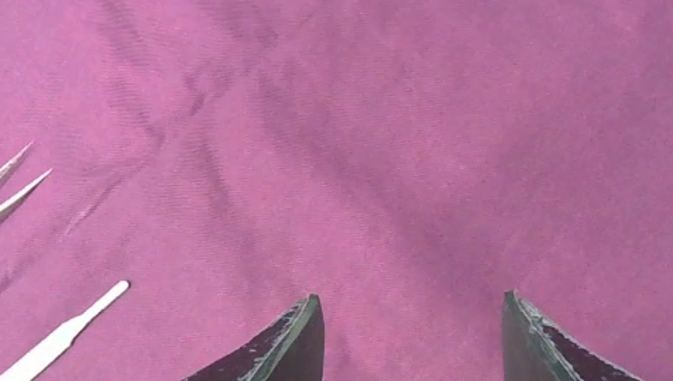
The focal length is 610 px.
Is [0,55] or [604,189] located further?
[0,55]

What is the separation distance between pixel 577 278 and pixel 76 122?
0.227 metres

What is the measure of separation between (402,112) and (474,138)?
32 mm

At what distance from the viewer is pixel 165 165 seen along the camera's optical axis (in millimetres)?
275

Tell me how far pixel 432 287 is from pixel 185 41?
157mm

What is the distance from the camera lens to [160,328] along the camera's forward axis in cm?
25.6

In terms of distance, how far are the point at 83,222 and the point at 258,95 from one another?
0.093 meters

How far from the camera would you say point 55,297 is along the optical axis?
271mm

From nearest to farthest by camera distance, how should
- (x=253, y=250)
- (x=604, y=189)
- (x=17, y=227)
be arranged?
(x=604, y=189)
(x=253, y=250)
(x=17, y=227)

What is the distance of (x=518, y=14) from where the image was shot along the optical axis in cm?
25.4

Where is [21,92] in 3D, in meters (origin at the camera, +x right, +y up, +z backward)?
(-0.142, 0.044, -0.305)

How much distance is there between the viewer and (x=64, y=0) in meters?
0.313

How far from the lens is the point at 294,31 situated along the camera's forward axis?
0.278 meters

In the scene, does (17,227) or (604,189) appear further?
(17,227)

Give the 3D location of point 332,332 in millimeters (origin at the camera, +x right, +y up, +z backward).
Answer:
(-1, -56, -238)

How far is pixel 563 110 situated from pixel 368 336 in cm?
11.9

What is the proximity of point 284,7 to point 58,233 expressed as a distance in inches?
5.46

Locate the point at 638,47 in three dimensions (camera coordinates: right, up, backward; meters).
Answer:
(0.122, 0.058, -0.238)

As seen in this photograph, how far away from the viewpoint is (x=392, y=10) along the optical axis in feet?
0.883

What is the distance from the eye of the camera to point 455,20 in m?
0.261

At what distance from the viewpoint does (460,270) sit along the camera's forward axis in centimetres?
23.2

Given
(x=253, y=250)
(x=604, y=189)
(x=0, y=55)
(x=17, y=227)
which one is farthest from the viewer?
(x=0, y=55)

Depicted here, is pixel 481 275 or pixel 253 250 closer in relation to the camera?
pixel 481 275
